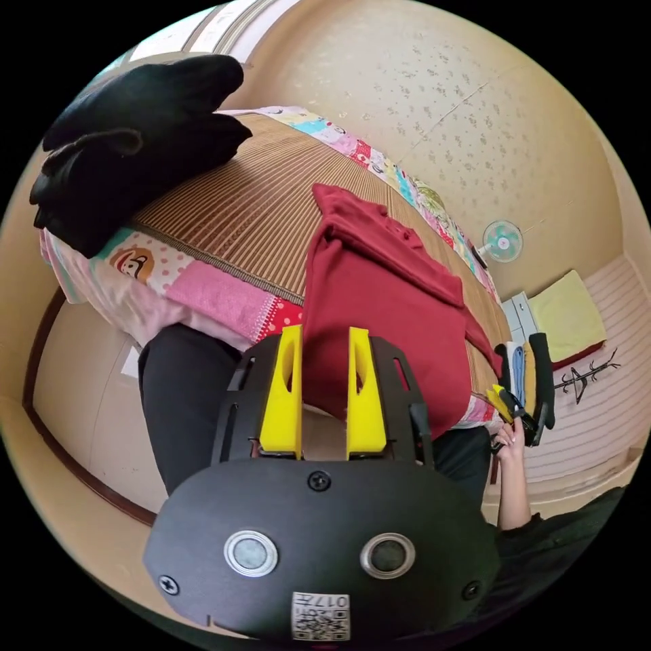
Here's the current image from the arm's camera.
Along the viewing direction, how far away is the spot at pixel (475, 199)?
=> 1.261 m.
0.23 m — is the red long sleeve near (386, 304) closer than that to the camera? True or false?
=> False.
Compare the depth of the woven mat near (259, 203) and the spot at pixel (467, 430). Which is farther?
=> The spot at pixel (467, 430).
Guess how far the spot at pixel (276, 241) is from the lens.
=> 0.298 m.
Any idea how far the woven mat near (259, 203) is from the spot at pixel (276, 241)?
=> 0.111 m.
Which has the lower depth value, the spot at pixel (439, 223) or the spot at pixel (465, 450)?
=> The spot at pixel (465, 450).
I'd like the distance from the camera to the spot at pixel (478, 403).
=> 0.475 m.
